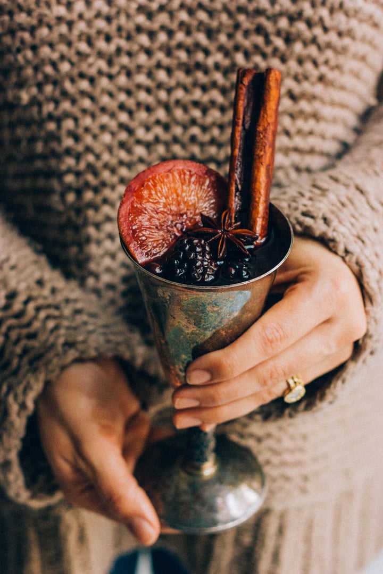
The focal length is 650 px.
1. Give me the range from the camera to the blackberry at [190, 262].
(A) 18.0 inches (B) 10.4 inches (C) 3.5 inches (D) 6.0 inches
(B) 10.4 inches
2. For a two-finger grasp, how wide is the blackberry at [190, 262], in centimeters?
2.1 centimeters.
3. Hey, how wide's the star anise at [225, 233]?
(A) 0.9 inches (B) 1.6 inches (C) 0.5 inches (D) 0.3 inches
(A) 0.9 inches
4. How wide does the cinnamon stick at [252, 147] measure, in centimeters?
1.8 centimeters.
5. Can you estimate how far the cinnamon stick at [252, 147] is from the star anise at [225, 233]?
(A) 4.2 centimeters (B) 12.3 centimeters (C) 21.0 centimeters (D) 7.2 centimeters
(A) 4.2 centimeters
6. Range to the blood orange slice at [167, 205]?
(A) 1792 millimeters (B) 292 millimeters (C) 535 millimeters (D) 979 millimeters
(B) 292 millimeters
